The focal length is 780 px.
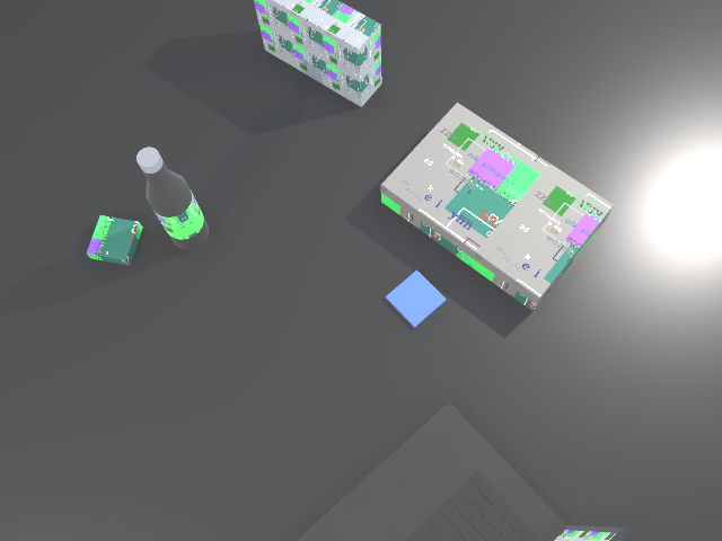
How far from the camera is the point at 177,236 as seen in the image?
1.167 m

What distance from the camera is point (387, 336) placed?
1150 millimetres

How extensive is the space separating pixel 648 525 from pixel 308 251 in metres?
0.615

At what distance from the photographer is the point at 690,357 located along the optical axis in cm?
112.1

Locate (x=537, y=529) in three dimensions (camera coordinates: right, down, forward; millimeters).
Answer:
(233, 341, 1029)

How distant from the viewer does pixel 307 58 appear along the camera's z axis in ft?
4.207

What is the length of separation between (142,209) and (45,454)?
1.306 feet

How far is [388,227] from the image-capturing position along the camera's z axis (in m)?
1.217

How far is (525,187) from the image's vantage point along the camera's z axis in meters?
1.170

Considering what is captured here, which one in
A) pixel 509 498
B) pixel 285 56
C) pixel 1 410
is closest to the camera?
pixel 509 498

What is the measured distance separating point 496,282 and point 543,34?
47.7cm

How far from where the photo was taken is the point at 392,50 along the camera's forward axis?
1346 mm

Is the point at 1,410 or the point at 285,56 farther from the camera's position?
the point at 285,56

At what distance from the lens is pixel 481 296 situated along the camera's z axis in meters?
1.168

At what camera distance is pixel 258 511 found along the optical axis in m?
1.062

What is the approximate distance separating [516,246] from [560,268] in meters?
0.070

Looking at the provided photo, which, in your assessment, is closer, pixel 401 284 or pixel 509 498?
pixel 509 498

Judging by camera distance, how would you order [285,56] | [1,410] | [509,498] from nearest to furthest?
[509,498]
[1,410]
[285,56]

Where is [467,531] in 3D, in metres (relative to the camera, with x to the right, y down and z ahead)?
(0.141, 0.344, 1.030)

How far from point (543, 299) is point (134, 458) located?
0.632 meters

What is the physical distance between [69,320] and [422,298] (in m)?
0.533

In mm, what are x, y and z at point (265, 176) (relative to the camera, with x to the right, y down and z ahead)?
(-154, -152, 1260)
